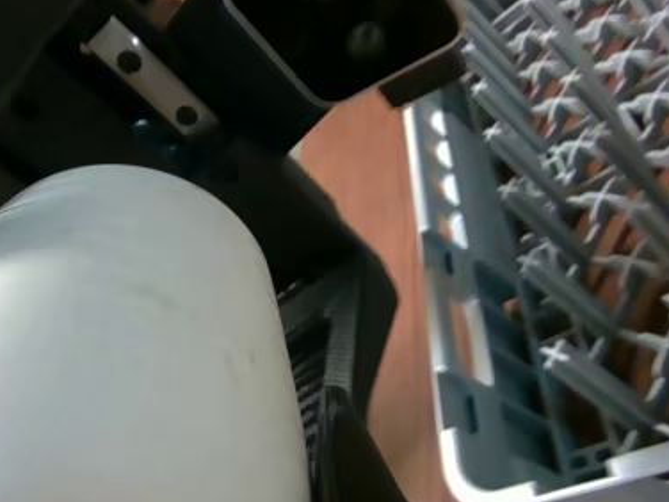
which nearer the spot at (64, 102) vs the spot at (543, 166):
spot at (64, 102)
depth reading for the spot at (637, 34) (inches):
16.5
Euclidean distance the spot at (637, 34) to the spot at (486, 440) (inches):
12.4
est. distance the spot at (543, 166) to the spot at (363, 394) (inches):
11.6
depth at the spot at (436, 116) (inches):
18.2
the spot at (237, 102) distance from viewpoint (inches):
5.8
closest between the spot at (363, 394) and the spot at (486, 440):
spot at (363, 394)
